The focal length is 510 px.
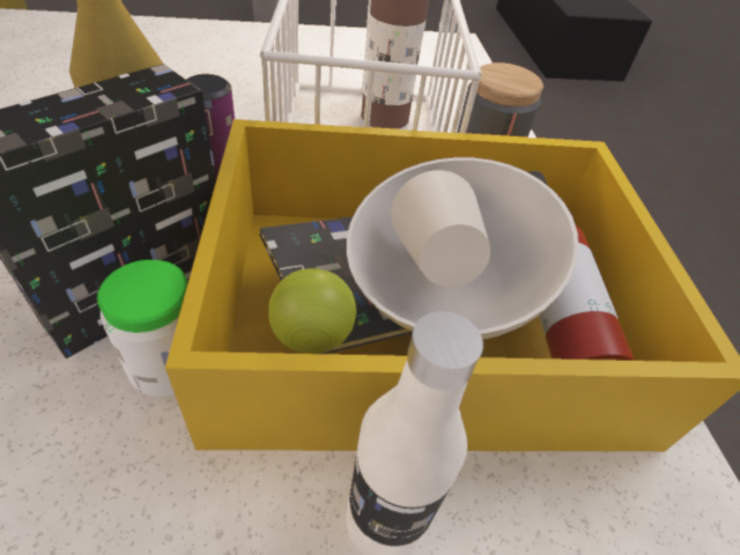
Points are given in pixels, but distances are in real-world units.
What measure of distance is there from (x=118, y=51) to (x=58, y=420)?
301mm

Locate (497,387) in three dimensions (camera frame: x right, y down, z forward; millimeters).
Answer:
(89, 77, 352)

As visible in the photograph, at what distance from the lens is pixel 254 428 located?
0.383 m

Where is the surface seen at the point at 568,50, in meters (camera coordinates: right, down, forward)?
(0.907, -1.040, 2.322)

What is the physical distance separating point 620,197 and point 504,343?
0.607 ft

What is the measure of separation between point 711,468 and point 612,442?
0.096 metres

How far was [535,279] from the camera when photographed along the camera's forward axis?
1.379 feet

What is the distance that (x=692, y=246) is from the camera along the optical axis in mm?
1654

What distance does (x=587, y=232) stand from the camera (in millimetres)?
562

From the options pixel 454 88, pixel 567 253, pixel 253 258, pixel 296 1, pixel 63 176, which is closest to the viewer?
pixel 63 176

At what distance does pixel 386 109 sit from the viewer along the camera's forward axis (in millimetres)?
737

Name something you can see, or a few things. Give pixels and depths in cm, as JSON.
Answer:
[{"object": "bowl", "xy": [515, 264], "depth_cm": 44.6}, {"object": "cup", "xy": [442, 228], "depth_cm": 36.9}, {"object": "box", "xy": [101, 192], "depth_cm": 38.2}, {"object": "bottle", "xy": [413, 439], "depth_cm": 24.8}]

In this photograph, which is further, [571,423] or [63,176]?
[571,423]

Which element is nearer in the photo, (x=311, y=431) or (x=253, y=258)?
(x=311, y=431)

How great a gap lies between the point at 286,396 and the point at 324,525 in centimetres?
10.9

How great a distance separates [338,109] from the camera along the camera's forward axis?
0.790 m

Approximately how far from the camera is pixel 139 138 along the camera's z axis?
0.379 metres

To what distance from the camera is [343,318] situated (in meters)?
0.350
